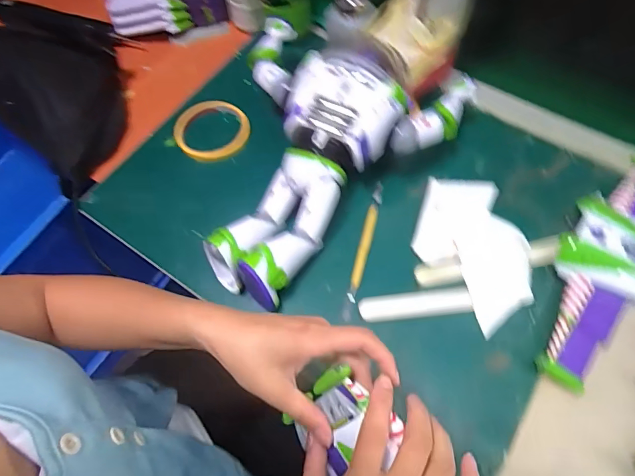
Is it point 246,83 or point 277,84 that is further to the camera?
point 246,83

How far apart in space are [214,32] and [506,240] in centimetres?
51.1

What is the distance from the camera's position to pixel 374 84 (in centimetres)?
42.4

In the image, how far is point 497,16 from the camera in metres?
0.849

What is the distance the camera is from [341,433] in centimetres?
28.2

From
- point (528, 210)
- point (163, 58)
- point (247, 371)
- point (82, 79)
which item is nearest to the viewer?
point (247, 371)

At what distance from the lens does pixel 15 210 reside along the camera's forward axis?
3.198 ft

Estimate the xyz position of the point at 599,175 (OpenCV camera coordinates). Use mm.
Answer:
(324, -72, 475)

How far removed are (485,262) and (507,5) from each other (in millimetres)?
655

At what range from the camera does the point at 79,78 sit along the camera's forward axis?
53.9cm

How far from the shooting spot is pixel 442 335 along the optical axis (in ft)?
1.338

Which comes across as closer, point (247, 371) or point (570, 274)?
point (247, 371)

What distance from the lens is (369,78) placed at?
42.3 centimetres

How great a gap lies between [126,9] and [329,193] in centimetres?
43.2

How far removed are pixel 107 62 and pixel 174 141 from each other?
0.148 metres

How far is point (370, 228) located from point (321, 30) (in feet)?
1.077

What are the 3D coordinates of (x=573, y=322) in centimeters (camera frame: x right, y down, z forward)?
(24.6, 8.1, 39.7)

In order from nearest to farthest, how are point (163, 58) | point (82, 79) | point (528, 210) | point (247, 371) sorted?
point (247, 371) < point (528, 210) < point (82, 79) < point (163, 58)

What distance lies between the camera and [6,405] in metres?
0.227

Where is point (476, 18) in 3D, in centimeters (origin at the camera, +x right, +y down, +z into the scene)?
(32.8, -45.1, 85.0)

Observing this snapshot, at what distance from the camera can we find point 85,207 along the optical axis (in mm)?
487

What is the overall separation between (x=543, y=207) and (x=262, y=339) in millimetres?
357

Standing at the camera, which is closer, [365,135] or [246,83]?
[365,135]
